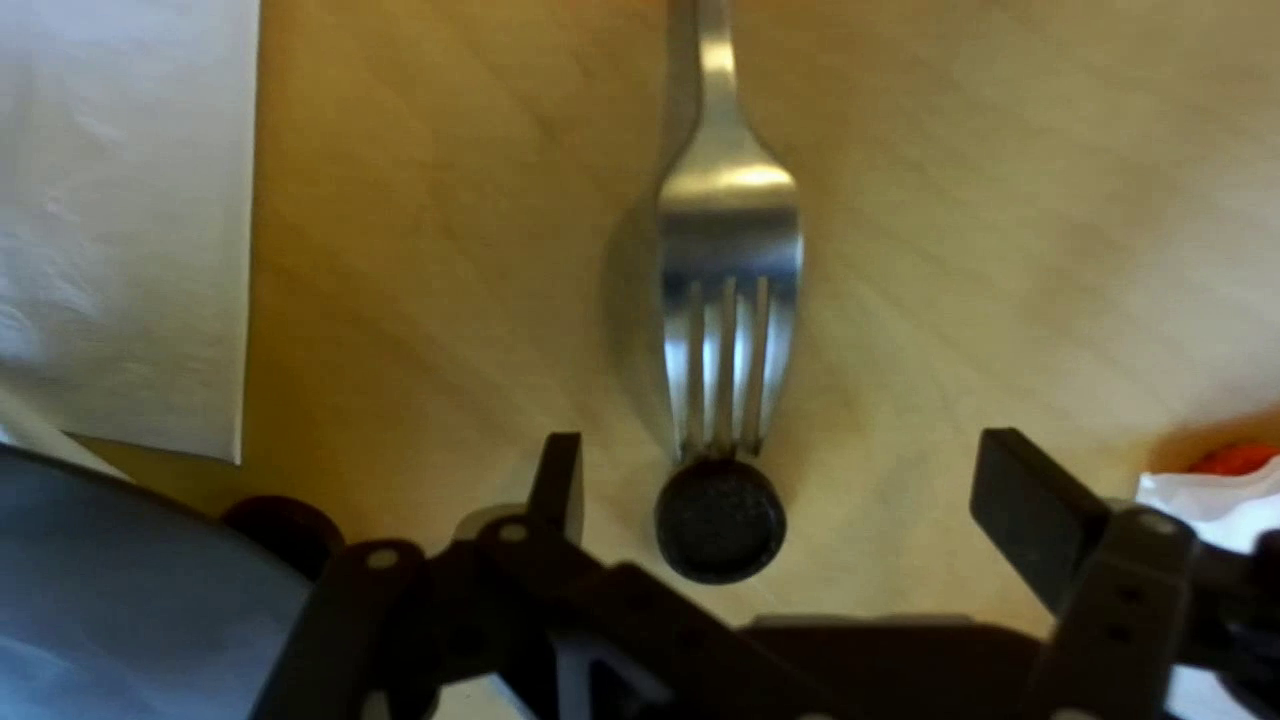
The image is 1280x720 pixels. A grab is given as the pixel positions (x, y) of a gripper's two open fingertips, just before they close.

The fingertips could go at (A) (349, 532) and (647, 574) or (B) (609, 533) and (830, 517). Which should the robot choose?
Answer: B

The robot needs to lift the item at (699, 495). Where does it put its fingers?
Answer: [[613, 542], [826, 496]]

